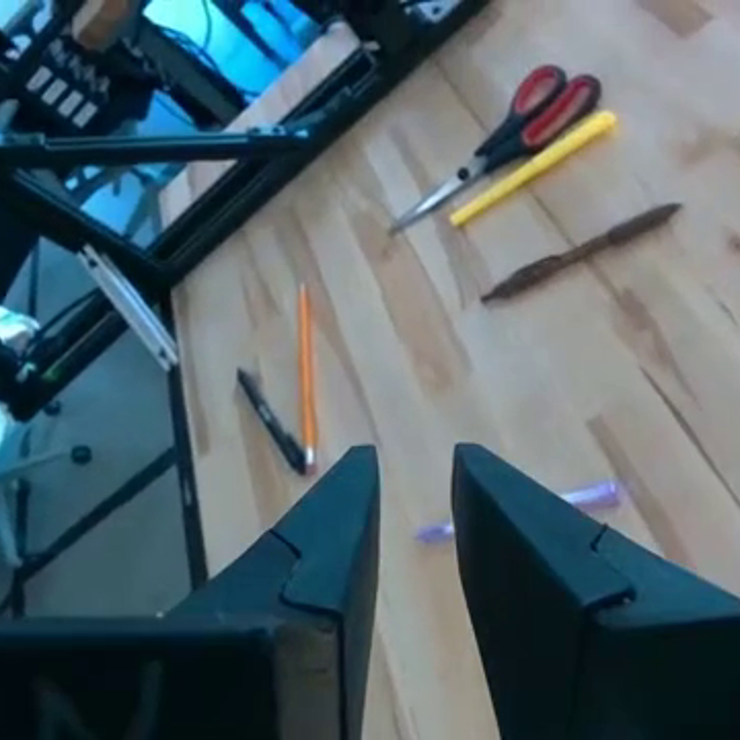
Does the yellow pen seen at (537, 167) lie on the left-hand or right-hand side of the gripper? right
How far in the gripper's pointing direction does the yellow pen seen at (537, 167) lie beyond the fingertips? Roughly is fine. approx. 41 centimetres
